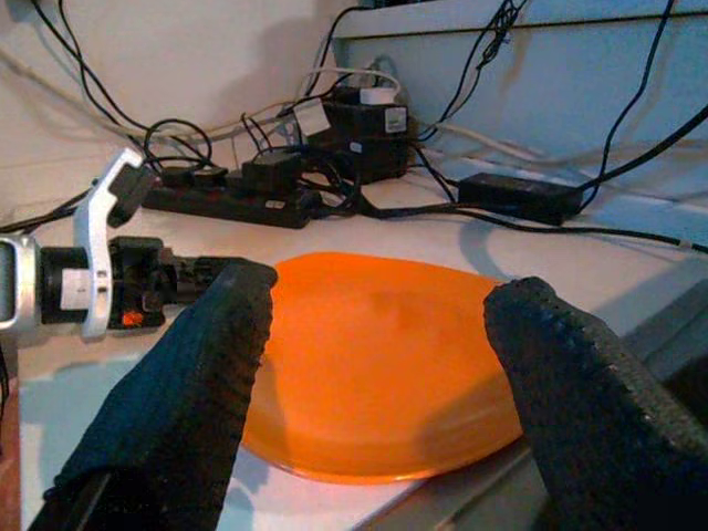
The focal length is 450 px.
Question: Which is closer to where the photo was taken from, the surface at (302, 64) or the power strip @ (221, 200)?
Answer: power strip @ (221, 200)

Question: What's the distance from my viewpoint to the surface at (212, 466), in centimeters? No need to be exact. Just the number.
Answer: 7

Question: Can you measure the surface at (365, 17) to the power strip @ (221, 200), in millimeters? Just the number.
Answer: 386

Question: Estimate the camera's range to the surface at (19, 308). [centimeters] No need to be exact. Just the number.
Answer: 24

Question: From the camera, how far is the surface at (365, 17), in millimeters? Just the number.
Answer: 693

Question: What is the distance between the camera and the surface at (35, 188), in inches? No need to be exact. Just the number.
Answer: 24

